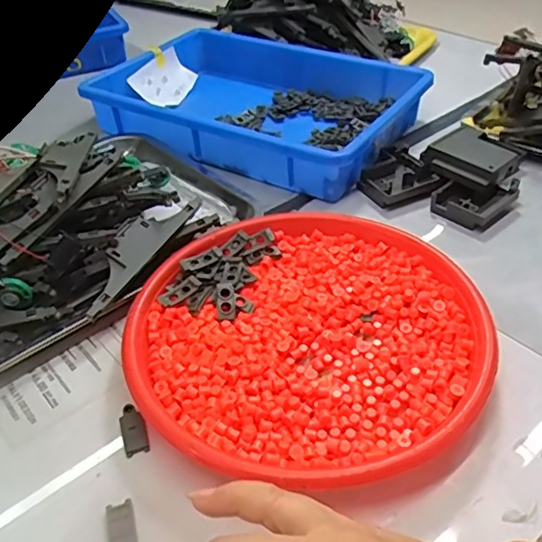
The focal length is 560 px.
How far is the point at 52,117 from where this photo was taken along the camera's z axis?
33.14 inches

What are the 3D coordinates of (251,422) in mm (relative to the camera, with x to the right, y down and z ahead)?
(-12, 95, 350)

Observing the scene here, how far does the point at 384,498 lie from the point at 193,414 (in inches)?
4.99

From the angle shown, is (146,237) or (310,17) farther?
(310,17)

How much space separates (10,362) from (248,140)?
306 mm

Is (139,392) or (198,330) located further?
(198,330)

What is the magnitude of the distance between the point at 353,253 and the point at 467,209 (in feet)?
0.430

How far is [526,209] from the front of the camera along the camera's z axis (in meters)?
0.539

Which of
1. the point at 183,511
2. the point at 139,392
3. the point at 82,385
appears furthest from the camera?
the point at 82,385

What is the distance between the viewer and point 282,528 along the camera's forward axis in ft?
0.639

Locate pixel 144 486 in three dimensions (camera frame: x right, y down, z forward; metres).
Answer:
(-0.077, 0.132, 0.341)

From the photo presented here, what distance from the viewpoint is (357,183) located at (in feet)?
1.918

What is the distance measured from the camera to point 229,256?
18.51 inches

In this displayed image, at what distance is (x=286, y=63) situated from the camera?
2.568ft

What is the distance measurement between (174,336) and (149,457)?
3.43 inches

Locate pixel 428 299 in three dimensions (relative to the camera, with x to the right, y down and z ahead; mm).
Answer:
(120, 22, 424)

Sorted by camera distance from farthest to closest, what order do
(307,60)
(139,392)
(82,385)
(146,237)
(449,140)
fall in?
(307,60) > (449,140) > (146,237) > (82,385) > (139,392)

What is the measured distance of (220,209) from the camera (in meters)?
0.563

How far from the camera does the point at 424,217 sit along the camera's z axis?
54.2 centimetres

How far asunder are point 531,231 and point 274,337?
27.7 centimetres

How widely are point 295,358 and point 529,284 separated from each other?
8.37 inches

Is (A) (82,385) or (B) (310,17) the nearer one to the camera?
(A) (82,385)

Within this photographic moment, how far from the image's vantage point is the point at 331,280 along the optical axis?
0.446 meters
